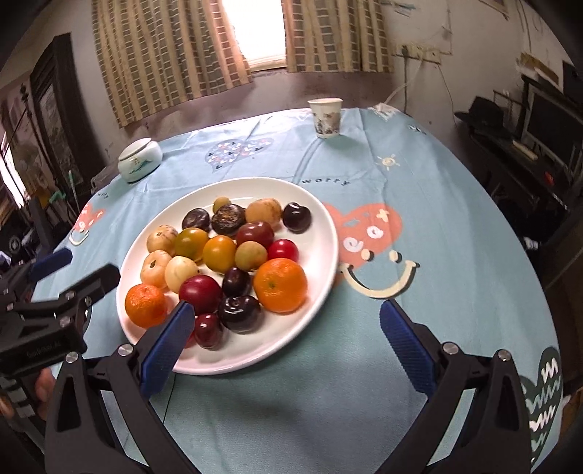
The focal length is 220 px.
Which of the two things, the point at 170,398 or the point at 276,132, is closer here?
the point at 170,398

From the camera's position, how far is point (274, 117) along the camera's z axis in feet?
1.907

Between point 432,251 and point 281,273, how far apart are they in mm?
162

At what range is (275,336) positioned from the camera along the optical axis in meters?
0.163

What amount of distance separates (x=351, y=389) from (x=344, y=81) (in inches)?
45.06

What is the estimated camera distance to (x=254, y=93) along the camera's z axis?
37.09 inches

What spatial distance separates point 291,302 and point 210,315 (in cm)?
6.6

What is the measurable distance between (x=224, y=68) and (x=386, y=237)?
1014 mm

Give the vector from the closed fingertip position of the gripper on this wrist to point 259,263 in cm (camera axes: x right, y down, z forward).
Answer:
(-2.5, -1.5, 6.0)

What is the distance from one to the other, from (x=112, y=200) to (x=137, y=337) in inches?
18.16

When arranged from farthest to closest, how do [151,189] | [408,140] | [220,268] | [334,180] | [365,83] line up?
[365,83], [151,189], [408,140], [334,180], [220,268]

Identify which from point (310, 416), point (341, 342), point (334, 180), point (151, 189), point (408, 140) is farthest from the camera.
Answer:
point (151, 189)

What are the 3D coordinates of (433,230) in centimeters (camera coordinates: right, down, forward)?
(16.7, -0.9, 21.9)

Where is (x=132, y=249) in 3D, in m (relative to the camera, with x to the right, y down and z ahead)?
(-0.204, 0.015, 0.241)

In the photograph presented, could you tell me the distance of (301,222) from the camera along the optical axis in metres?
0.240

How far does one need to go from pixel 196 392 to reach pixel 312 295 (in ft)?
0.447

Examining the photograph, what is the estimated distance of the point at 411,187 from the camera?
0.897 ft

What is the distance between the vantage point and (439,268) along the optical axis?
0.188 m

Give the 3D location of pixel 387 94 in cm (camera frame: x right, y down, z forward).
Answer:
(48.6, -70.8, 85.3)

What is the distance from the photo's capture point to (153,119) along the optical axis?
3.383 feet

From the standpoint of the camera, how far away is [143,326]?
16.6cm

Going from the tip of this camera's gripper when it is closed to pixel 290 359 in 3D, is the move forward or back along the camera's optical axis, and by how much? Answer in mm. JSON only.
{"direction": "forward", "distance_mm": 35}

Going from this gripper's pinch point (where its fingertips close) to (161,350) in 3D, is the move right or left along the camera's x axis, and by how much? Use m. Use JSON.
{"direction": "left", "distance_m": 0.052}

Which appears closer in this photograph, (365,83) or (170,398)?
(170,398)

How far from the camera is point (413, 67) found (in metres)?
0.718

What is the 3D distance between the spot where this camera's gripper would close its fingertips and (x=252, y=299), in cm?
5.4

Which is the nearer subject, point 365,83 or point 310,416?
point 310,416
